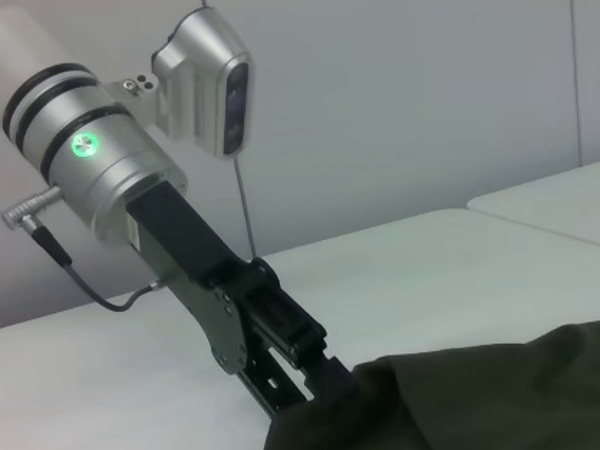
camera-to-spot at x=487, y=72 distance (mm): 900
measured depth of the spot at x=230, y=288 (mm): 447
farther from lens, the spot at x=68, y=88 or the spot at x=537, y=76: spot at x=537, y=76
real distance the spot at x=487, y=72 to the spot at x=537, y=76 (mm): 62
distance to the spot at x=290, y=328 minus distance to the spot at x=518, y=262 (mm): -246
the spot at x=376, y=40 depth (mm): 852
